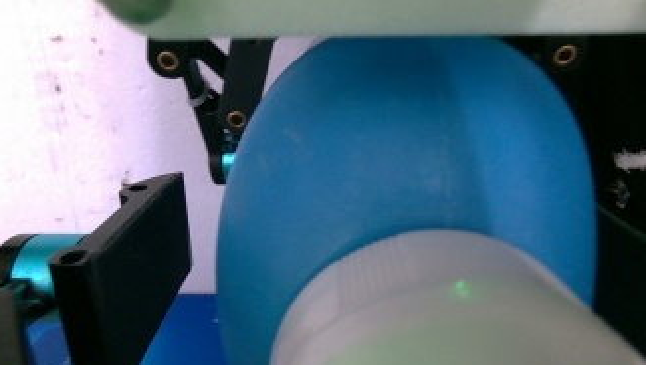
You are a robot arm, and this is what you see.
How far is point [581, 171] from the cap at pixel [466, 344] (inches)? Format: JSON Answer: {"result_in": 1.8}
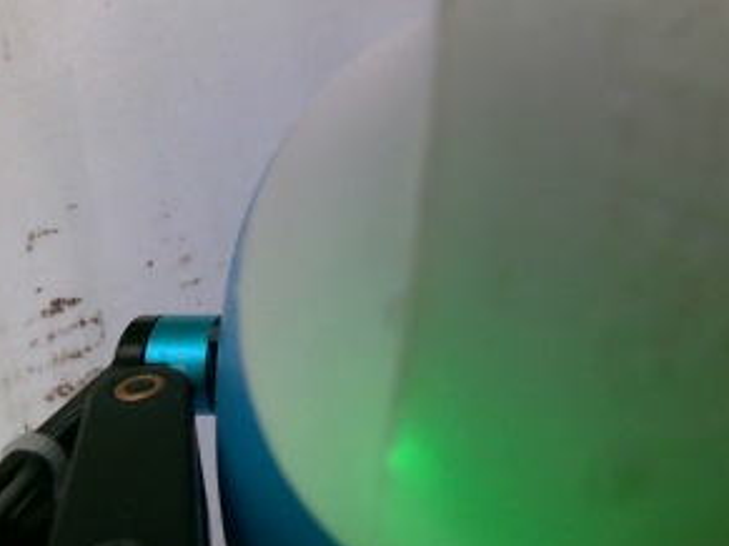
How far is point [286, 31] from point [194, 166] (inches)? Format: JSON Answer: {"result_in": 3.1}
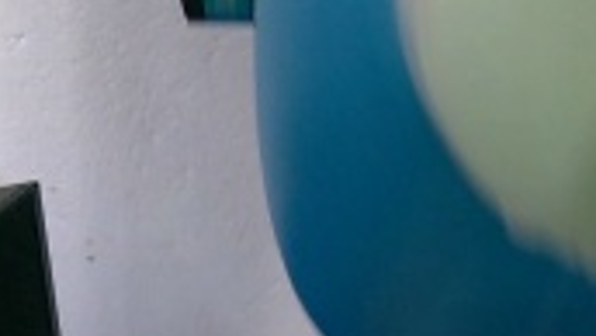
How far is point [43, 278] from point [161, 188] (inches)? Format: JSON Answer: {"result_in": 8.2}
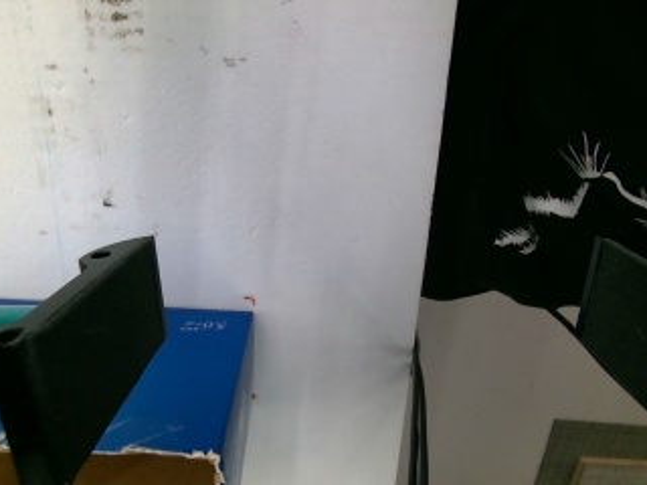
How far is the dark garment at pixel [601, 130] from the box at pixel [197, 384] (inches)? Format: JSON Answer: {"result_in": 14.1}
